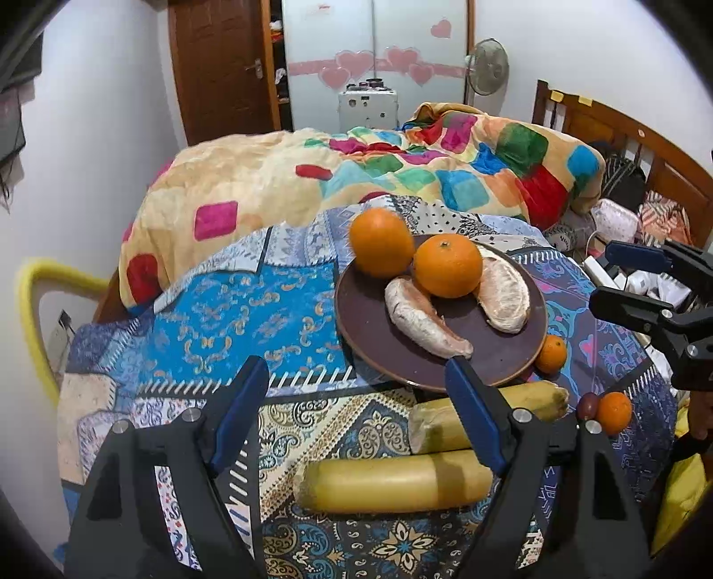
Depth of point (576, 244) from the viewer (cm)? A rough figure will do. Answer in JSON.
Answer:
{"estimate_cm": 58}
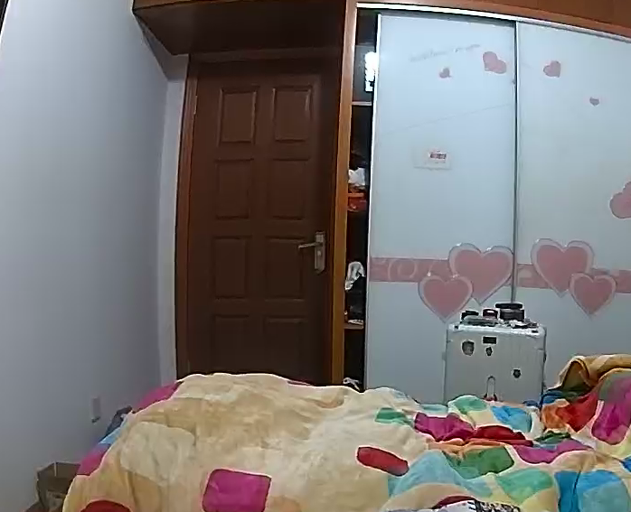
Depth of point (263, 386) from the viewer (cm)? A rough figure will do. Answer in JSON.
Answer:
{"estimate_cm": 109}
